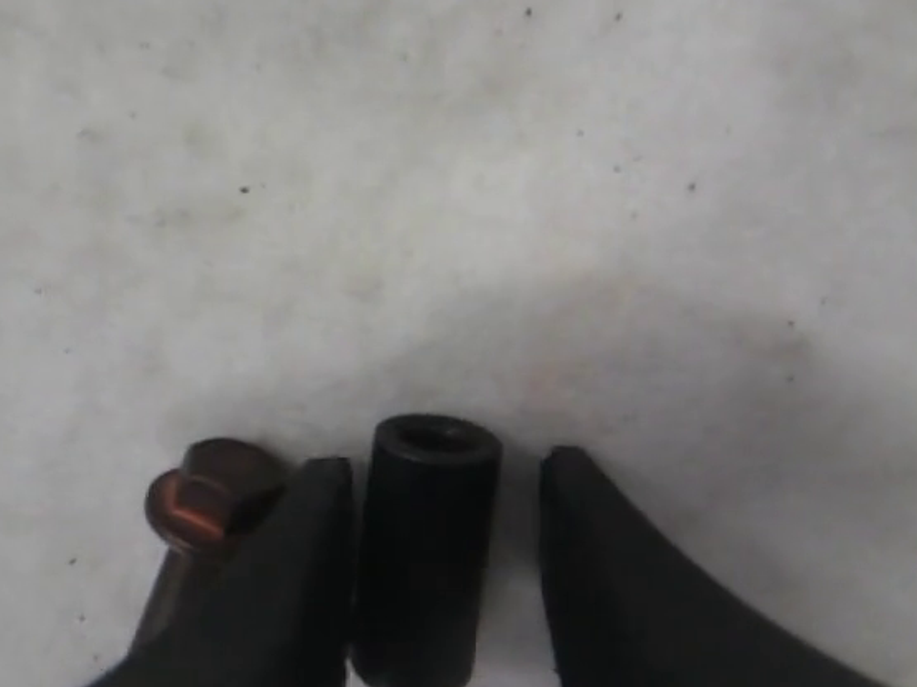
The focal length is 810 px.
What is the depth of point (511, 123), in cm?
11.1
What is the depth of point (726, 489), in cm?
11.5
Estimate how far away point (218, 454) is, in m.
0.114
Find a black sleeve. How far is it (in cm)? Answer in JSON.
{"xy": [428, 563], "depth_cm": 10.2}
